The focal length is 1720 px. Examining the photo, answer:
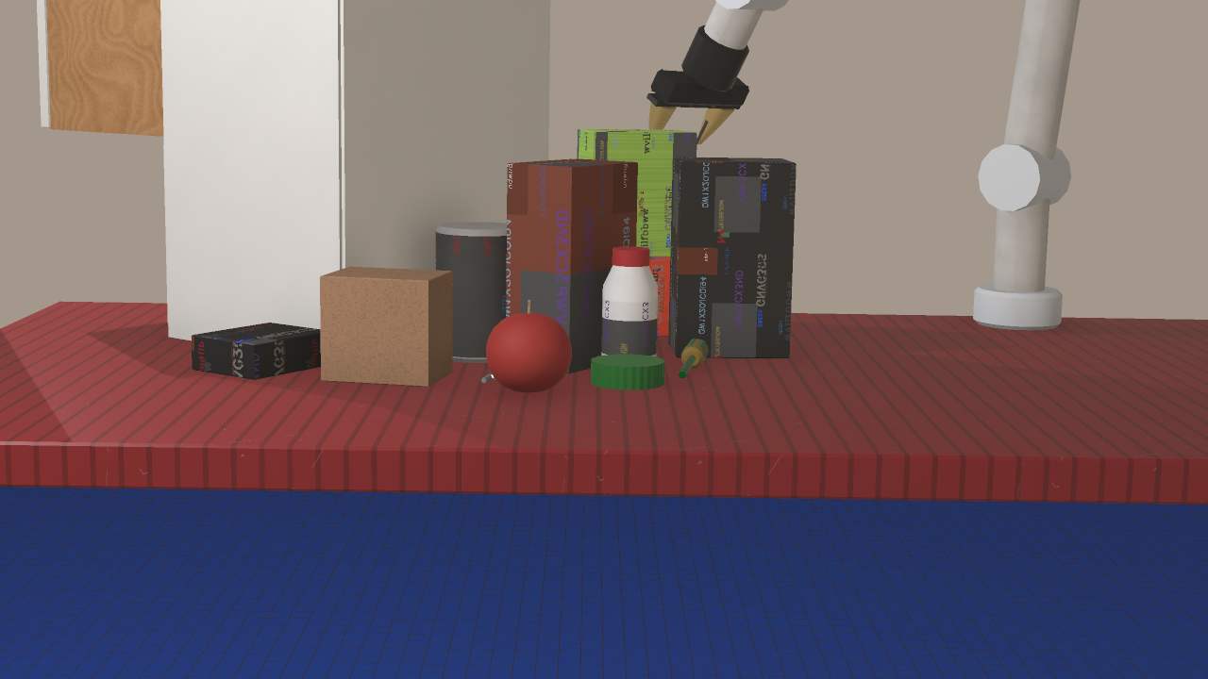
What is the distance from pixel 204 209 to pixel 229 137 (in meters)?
0.072

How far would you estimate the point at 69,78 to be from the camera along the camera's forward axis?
61.97 inches

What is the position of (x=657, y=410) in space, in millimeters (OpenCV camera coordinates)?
(38, 51, 1233)

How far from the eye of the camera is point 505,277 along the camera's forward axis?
55.23 inches

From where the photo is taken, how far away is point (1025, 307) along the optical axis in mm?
1629

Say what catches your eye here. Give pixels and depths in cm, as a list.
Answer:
- bottle (629,305): 135.8 cm
- cap (628,372): 130.5 cm

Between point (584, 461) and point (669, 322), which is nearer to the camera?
point (584, 461)

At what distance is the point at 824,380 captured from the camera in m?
1.360

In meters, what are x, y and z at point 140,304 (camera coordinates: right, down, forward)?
(-0.460, -0.035, 1.707)

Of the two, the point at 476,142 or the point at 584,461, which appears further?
the point at 476,142

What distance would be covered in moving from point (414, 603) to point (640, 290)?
2.195m

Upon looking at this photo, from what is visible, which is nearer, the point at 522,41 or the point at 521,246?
the point at 521,246

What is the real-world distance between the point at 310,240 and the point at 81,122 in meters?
0.324

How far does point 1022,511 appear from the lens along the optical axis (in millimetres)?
4224

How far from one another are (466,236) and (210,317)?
0.821ft

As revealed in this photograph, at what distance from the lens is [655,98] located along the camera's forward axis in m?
1.837

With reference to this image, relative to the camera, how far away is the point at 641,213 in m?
1.610

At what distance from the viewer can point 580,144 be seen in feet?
5.362
